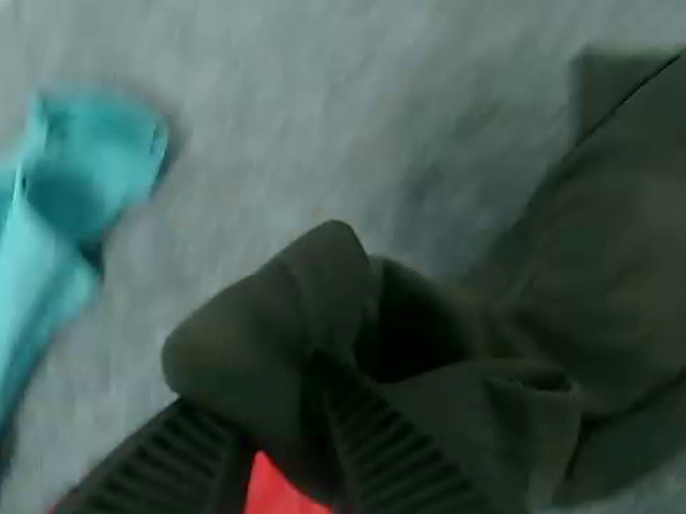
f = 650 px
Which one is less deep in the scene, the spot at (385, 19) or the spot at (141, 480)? That would be the spot at (141, 480).
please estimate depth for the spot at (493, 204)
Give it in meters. Roughly 0.294 metres.
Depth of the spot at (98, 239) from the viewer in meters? I'd say 0.321 metres.
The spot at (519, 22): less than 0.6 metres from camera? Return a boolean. true
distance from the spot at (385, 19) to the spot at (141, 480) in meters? About 0.274 metres, straight-line.
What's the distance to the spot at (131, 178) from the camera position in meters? Its depth is about 0.315 metres.
